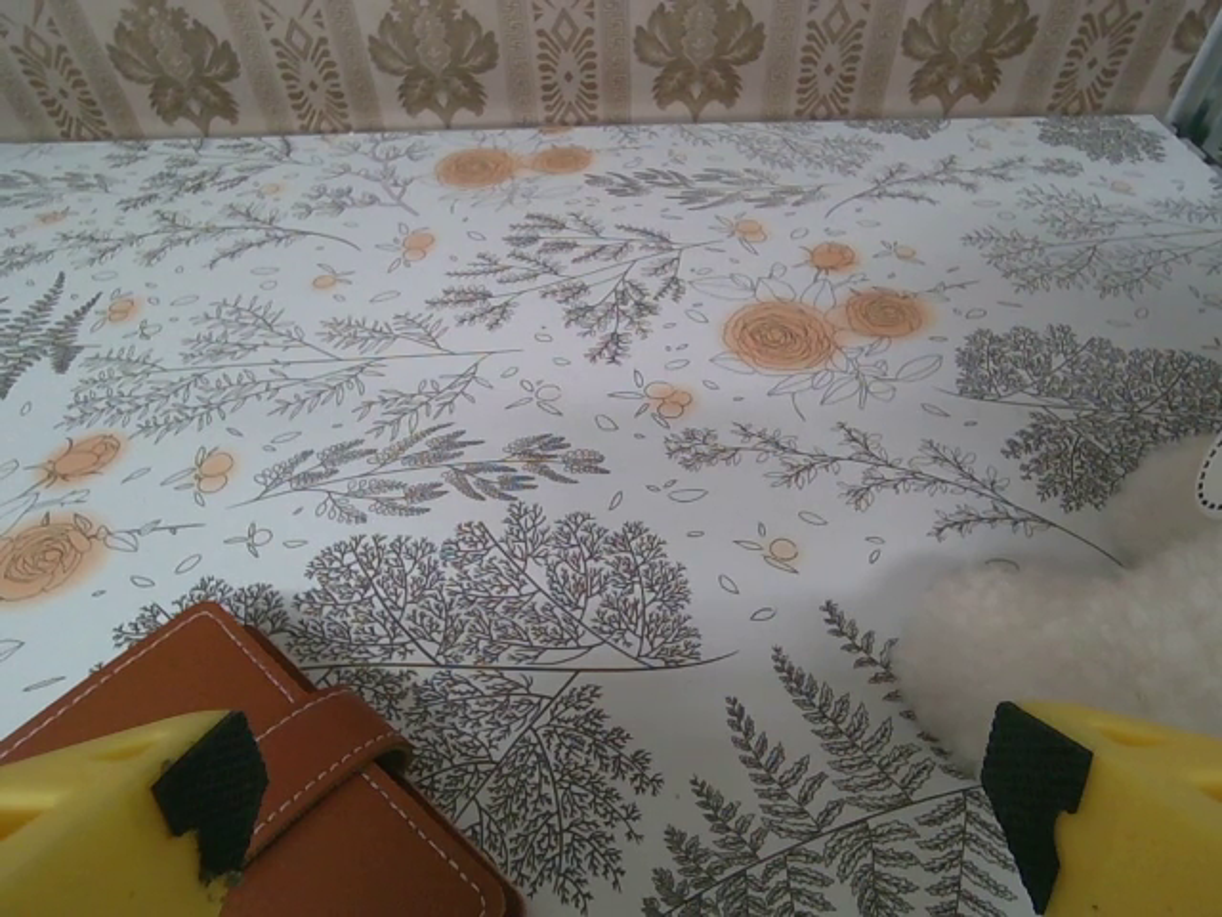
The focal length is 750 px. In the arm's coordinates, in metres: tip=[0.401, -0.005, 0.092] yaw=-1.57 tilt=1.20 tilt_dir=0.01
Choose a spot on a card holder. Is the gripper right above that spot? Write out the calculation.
Card holder: at (287, 803)
Going straight down, the gripper lands at: (636, 901)
Gap right in the picture ≈ -0.067 m
Gap up in the picture ≈ 0.012 m
Picture right, in the arm's axes = (cos(yaw), sin(yaw)) = (cos(-1.57), sin(-1.57)) = (0.001, -1.000)
Picture up, in the arm's axes = (-sin(yaw), cos(yaw)) = (1.000, 0.001)
Move = gap right * picture right + gap up * picture up = -0.067 * (0.001, -1.000) + 0.012 * (1.000, 0.001) = (0.012, 0.067) m
Goal = tip + move = (0.401, -0.005) + (0.012, 0.067) = (0.413, 0.062) m
Length of the move = sqrt(0.012^2 + 0.067^2) = 0.068 m
Lined up (within 0.02 m)? 0.068 >= 0.02, so no
